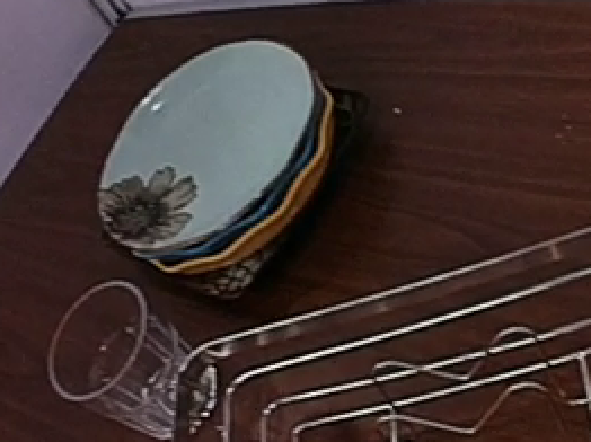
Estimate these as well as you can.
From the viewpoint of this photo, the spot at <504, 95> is 21.3 inches away.
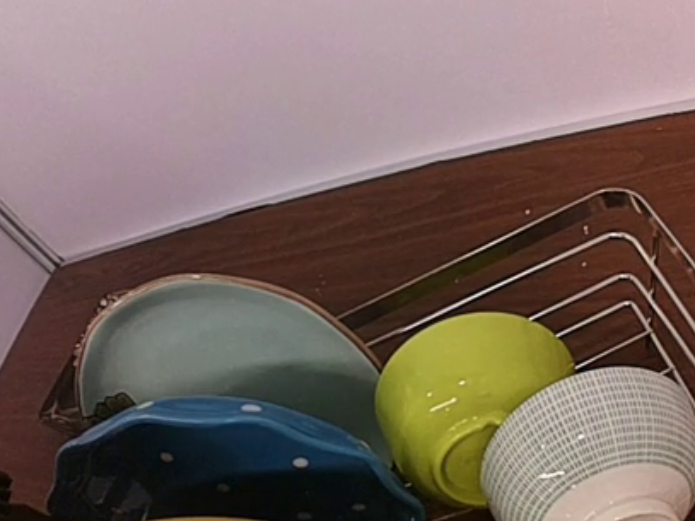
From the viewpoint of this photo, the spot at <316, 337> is 11.6 inches away.
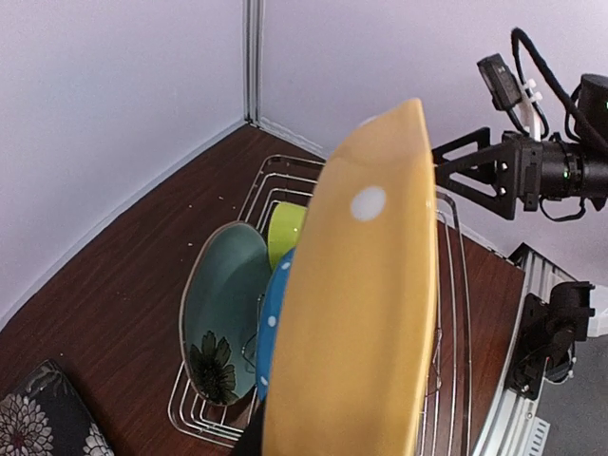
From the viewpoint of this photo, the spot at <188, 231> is 20.4 inches away.
